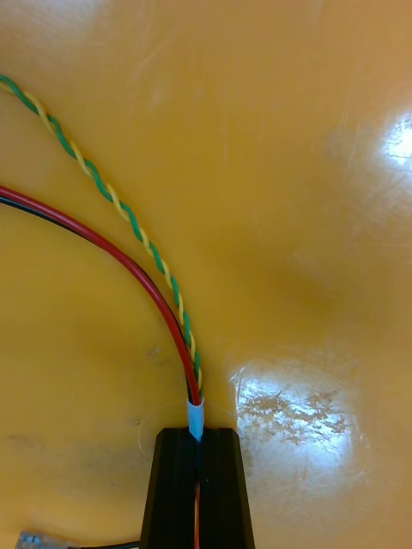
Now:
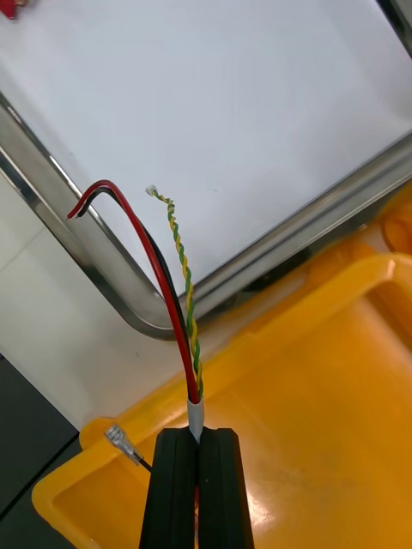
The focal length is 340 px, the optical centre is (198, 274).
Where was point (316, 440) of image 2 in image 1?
[102, 323]
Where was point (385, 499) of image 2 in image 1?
[388, 409]
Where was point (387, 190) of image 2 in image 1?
out of view
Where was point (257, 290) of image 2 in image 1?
out of view
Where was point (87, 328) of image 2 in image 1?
out of view
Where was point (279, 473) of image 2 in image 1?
[82, 447]
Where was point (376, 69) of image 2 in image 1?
out of view
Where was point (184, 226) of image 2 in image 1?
out of view
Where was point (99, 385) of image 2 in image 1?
out of view
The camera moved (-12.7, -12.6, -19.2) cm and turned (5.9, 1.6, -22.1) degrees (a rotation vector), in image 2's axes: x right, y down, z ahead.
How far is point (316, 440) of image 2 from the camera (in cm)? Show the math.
Same point in image 1: (102, 323)
Lens distortion: small
Corrected for the turn = (102, 323) rotated by (-5.9, -1.6, 22.1) degrees = (72, 316)
Disparity in x = 72 - 316 = -244 px
Pixels from centre = 72 - 198 = -126 px
Depth = (focal length · move right - pixels from centre · move ahead) / disparity = (340 · (-12.7) - (-126) · (-19.2)) / (-244) = (-4318 - 2419.2) / (-244) = -6737.2 / (-244) = 27.6 cm
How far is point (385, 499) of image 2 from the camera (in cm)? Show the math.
Same point in image 1: (388, 409)
Lens distortion: too large to triangulate
Depth ≈ 28.4 cm
